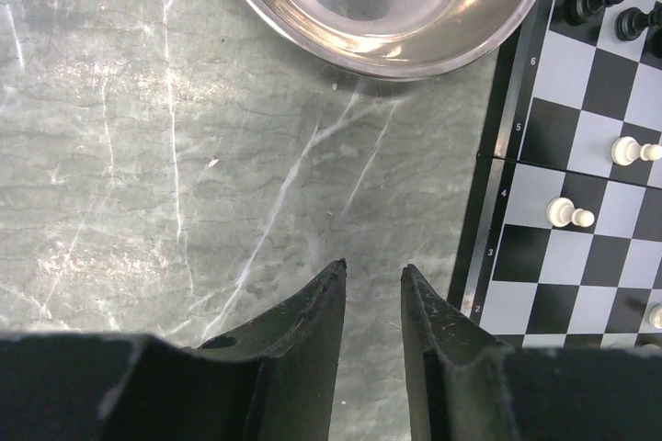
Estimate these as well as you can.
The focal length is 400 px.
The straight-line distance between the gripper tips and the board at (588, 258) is 14.9 centimeters.
